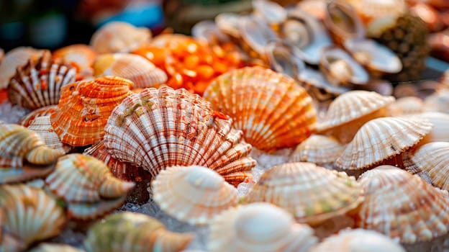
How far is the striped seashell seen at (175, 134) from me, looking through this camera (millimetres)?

about 429 mm

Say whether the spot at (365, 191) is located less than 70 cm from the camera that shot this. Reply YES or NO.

YES

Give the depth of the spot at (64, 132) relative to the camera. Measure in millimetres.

about 452 mm

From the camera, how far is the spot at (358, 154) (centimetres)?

about 45.7 cm

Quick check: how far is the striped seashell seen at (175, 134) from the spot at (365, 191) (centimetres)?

about 11.4 cm

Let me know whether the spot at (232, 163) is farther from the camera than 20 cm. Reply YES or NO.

YES

